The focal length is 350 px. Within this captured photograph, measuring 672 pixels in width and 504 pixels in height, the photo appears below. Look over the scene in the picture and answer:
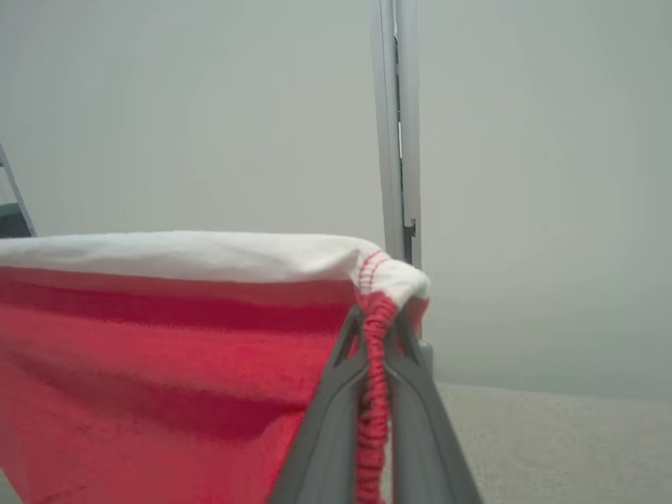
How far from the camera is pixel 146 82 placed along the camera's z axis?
0.747 meters

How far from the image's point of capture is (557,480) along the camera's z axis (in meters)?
0.251

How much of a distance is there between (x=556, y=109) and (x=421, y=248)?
30.8 cm

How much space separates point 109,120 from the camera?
807mm

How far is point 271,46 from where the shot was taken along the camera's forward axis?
63.9 cm

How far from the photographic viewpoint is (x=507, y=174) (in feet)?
1.839

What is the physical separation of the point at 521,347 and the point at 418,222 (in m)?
0.324

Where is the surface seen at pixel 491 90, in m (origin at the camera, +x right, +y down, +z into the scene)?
(0.241, -0.252, 0.535)

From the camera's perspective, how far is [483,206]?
0.589m

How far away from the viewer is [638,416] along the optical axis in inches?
12.20

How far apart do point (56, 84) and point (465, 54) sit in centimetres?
86.1

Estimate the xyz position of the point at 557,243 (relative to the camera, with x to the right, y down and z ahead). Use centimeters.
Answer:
(38.0, -1.5, 56.1)

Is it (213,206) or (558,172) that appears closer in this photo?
(558,172)

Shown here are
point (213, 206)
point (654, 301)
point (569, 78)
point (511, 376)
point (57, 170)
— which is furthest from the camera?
point (57, 170)

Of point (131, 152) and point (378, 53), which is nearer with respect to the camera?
point (378, 53)

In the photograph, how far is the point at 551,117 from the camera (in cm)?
51.4

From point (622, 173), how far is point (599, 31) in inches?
8.06

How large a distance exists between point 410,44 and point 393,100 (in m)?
0.084

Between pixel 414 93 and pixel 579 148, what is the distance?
0.901 ft

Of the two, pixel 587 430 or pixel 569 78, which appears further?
pixel 569 78

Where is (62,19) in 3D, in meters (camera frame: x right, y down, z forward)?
(-0.552, -0.469, 0.759)

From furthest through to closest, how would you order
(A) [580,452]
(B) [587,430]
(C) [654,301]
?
1. (C) [654,301]
2. (B) [587,430]
3. (A) [580,452]

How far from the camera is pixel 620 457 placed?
0.866ft
